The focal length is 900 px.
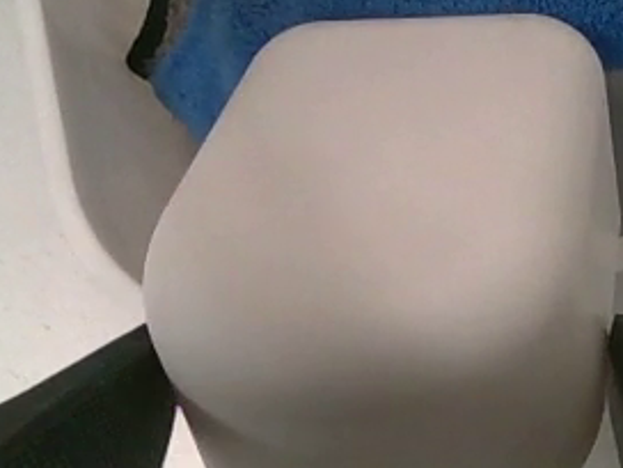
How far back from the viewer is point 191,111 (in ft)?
0.74

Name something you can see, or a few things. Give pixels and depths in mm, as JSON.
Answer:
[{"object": "smooth off-white block", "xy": [379, 235], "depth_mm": 116}]

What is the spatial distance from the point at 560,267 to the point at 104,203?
110mm

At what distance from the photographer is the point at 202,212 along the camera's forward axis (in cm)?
12.3

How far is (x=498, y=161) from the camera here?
4.79 inches

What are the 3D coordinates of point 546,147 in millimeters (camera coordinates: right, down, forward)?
(33, -12, 124)

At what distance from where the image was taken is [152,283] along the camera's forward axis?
12.2cm

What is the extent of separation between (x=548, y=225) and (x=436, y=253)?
0.01m

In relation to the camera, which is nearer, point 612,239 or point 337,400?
point 337,400

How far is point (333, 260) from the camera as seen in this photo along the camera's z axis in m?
0.11

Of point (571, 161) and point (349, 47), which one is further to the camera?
point (349, 47)

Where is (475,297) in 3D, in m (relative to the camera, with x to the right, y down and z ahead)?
(0.020, 0.008, 0.107)

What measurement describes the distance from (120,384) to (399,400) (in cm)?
3.9

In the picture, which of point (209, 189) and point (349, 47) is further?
point (349, 47)

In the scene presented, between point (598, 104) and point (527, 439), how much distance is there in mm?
54

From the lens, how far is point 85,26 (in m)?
0.22

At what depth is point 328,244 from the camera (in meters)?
0.12

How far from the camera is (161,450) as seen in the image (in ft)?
0.46
